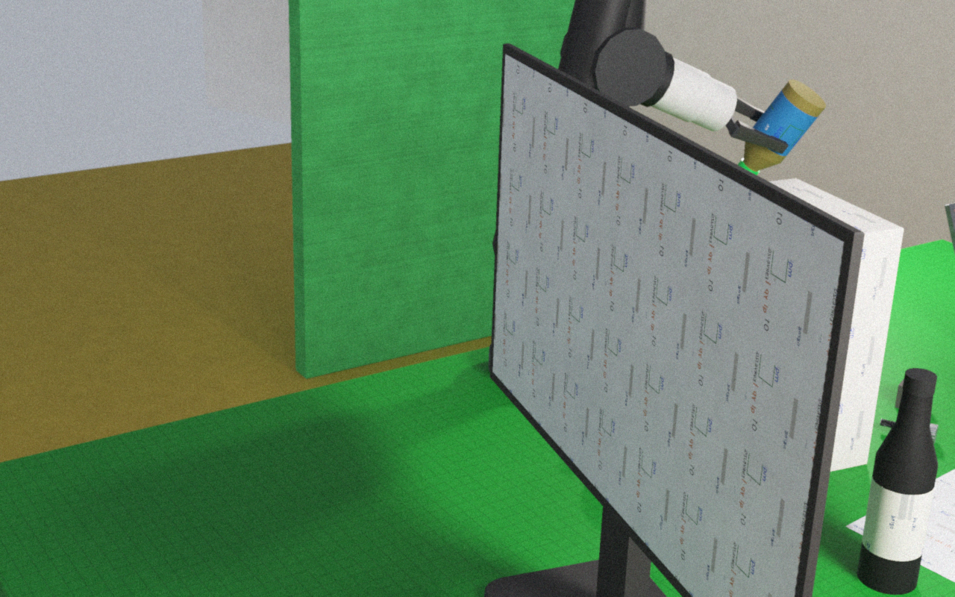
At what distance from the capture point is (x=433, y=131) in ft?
12.709

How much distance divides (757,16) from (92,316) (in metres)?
2.569

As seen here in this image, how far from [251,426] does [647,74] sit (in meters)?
0.651

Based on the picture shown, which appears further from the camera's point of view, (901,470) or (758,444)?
(901,470)

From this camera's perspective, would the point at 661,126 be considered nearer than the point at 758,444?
No

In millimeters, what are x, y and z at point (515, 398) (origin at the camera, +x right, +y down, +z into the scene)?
(40, 104, 1432)

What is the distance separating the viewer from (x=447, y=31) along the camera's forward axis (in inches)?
149.15

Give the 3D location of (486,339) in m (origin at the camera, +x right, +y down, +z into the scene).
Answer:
(0.026, 0.128, 4.220)

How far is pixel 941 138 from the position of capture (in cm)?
470.7

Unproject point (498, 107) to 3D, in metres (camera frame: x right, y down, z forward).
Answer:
(0.062, -0.556, 3.970)

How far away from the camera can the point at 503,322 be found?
1441 mm

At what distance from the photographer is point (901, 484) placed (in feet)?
4.370

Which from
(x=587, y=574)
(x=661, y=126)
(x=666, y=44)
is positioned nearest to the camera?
(x=661, y=126)

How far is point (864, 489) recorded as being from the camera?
157.4 centimetres

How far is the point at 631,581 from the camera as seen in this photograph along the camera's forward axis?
4.093 ft

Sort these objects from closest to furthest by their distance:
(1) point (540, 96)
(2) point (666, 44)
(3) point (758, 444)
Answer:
(3) point (758, 444) → (1) point (540, 96) → (2) point (666, 44)

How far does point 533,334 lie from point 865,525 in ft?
1.278

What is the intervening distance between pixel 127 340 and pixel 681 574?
325.4 cm

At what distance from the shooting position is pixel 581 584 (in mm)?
1358

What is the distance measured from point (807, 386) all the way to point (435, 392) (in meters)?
0.907

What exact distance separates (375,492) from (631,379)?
1.529 ft

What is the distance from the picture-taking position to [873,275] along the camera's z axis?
152.7cm

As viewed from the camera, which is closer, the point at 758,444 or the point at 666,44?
the point at 758,444
